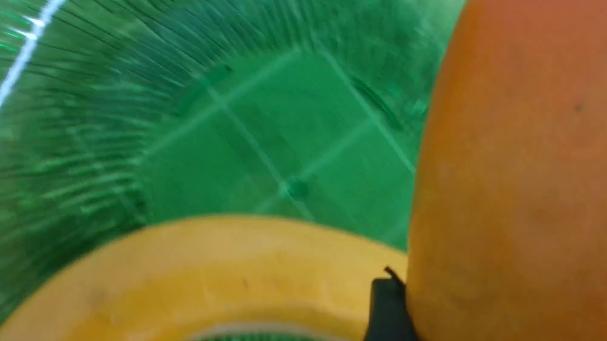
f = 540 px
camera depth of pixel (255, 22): 242 mm
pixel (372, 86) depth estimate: 257 mm
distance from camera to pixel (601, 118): 65 mm
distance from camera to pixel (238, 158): 237 mm
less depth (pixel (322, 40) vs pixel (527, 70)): pixel (527, 70)
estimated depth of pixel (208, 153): 234 mm
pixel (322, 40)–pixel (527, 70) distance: 190 mm
